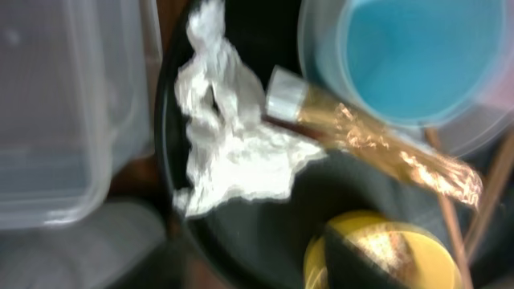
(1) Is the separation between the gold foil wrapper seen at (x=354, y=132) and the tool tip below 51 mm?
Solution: Nope.
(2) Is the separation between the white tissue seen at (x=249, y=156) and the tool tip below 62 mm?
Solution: Nope.
